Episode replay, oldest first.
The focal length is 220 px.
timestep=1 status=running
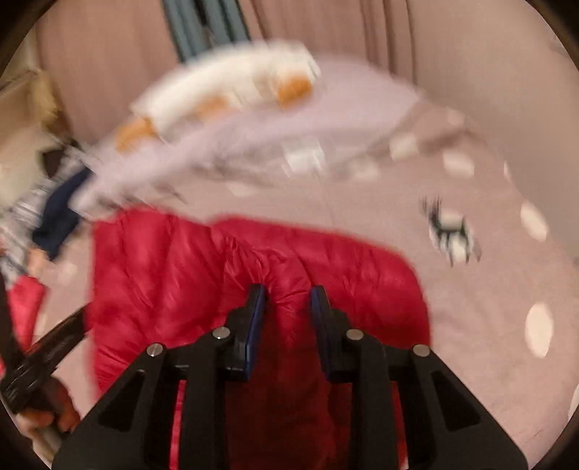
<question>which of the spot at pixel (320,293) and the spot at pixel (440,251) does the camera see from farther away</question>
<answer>The spot at pixel (440,251) is farther.</answer>
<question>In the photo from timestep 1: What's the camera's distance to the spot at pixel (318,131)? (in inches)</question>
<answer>Depth: 14 in.</answer>
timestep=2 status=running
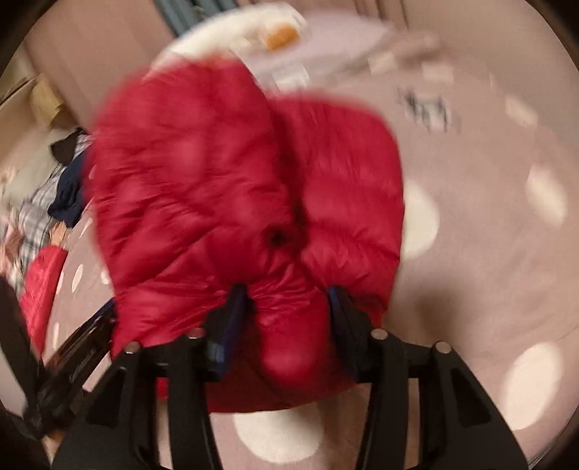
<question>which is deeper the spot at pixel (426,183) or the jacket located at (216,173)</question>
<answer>The more distant is the spot at pixel (426,183).</answer>
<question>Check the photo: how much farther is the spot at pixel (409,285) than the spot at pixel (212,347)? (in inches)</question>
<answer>Approximately 3 in.</answer>
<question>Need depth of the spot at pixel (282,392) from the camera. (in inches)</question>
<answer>That's 3 in.</answer>
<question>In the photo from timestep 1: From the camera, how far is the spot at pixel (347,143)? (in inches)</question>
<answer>Somewhere near 14 in.</answer>
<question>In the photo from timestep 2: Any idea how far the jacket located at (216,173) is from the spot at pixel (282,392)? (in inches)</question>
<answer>Somewhere around 4 in.</answer>
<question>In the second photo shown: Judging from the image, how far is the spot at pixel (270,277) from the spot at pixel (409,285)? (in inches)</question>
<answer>4 in or so.</answer>
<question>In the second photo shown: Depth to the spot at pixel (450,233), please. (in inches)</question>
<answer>The camera is 5 in from the spot at pixel (450,233).</answer>
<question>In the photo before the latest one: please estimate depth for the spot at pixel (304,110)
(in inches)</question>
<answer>Roughly 17 in from the viewpoint.</answer>
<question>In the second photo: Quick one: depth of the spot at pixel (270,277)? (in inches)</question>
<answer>I'd say 4 in.</answer>
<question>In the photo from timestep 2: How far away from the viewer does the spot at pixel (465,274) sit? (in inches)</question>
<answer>The depth is 5 in.</answer>
